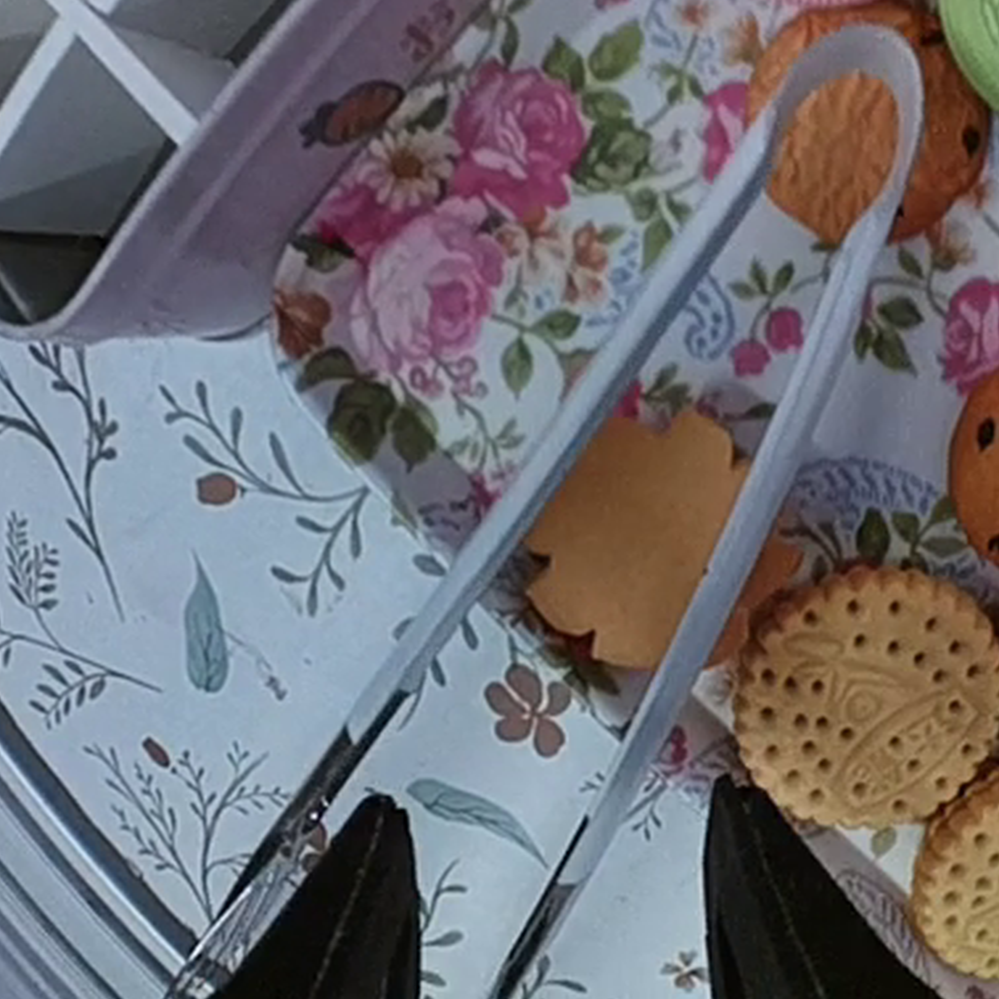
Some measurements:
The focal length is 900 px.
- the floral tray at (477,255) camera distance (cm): 16
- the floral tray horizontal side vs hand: left
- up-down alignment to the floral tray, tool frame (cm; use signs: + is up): 4
